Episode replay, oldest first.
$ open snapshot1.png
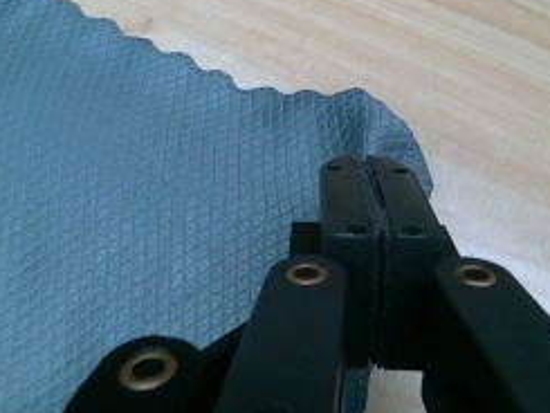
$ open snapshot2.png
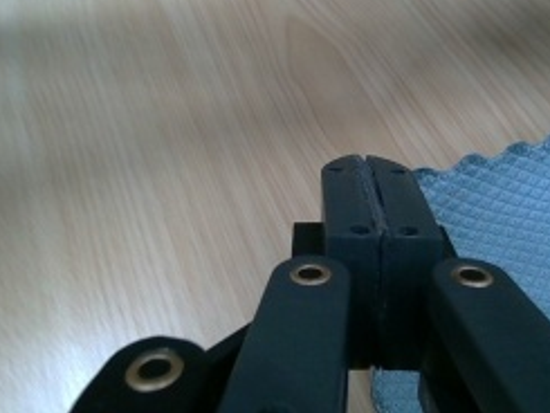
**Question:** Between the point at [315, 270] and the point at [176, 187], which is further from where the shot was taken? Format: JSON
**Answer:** {"value": "point at [176, 187]"}

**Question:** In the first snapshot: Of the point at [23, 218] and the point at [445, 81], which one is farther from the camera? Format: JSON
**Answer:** {"value": "point at [445, 81]"}

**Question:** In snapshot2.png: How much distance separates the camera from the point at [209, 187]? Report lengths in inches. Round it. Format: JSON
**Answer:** {"value_in": 6}

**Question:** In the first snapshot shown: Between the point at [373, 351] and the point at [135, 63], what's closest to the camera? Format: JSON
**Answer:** {"value": "point at [373, 351]"}

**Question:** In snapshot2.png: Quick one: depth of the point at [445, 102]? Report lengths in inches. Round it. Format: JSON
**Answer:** {"value_in": 7}

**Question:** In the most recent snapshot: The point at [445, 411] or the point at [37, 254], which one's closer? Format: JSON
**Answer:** {"value": "point at [445, 411]"}

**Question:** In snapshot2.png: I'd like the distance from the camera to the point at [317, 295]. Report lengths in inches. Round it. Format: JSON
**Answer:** {"value_in": 3}

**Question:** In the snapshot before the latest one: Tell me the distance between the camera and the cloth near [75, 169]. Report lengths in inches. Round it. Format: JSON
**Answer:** {"value_in": 4}

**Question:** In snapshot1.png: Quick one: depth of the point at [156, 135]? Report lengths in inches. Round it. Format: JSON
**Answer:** {"value_in": 5}

